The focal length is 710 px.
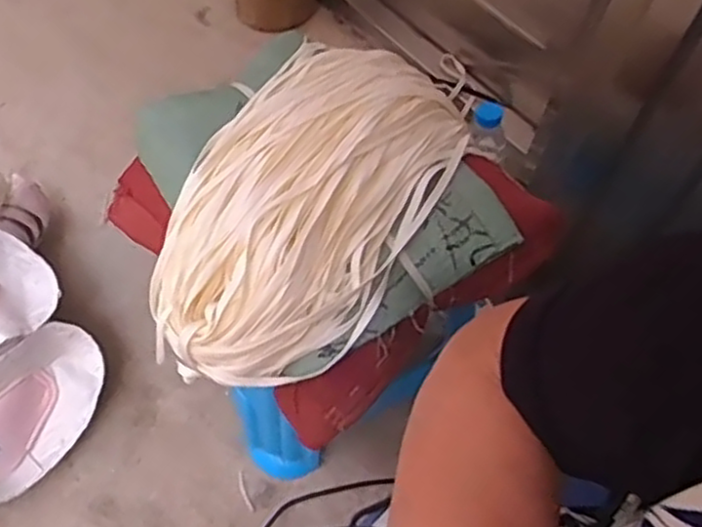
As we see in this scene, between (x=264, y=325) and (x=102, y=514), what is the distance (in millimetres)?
393

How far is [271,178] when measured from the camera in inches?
24.68

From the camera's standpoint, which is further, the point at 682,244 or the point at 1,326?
the point at 1,326

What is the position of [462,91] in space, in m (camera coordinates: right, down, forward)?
(0.180, -0.281, 1.162)

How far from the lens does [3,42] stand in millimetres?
1220

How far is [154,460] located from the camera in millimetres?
865

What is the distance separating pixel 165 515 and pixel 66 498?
0.12 metres

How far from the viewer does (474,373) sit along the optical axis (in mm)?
325

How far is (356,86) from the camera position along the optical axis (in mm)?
680

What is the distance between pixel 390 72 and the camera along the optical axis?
72.5cm

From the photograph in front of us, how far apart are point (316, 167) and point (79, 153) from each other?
65.9 centimetres

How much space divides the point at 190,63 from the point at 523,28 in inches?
22.21

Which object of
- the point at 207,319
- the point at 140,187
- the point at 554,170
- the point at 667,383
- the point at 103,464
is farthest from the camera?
the point at 554,170

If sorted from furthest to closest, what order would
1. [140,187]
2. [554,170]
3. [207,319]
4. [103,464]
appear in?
[554,170] → [103,464] → [140,187] → [207,319]

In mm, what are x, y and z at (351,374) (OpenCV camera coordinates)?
(-1, 95, 624)

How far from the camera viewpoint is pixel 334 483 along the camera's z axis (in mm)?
851

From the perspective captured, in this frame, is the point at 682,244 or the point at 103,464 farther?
the point at 103,464

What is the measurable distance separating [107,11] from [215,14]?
8.15 inches

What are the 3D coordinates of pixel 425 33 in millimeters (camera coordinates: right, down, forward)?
(132, -412, 1268)

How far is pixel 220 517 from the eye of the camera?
2.749ft

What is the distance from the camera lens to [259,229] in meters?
0.59

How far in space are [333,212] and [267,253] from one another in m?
0.07

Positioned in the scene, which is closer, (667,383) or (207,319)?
(667,383)
